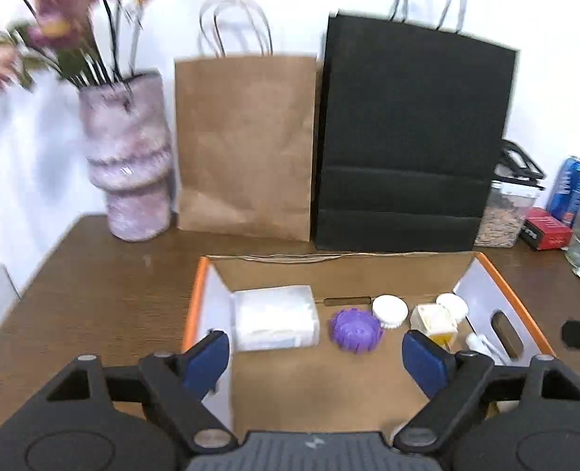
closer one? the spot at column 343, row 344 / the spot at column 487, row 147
spot at column 343, row 344
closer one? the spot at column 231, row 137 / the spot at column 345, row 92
spot at column 345, row 92
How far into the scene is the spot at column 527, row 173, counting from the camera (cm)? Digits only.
44.5
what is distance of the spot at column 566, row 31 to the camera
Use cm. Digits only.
39.7
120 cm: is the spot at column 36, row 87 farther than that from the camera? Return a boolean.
False
